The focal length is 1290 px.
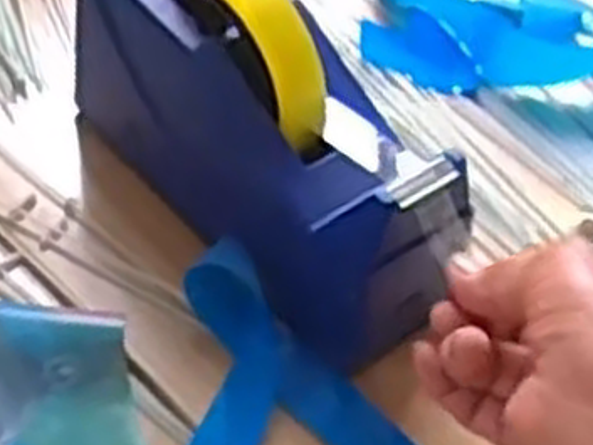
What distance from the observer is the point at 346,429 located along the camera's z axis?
0.53m

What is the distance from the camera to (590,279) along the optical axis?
429 mm

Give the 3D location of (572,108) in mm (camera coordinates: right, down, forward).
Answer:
(141, -58, 668)

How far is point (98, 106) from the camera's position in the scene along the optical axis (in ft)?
2.00

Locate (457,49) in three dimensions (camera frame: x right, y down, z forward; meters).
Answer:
(0.083, -0.089, 0.674)

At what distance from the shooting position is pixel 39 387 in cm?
51.5

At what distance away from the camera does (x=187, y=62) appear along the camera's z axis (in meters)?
0.54

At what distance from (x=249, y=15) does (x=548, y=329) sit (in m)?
0.19

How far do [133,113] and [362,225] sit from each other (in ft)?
0.47

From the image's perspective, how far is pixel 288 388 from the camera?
53.4 cm

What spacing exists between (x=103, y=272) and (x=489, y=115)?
0.704 feet

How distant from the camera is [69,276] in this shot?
57.2 centimetres

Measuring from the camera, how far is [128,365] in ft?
1.77

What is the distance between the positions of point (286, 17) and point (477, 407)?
173mm

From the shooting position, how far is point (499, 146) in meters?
0.65

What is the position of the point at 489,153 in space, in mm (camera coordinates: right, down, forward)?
(95, -34, 638)

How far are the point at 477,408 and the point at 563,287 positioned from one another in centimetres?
7.9
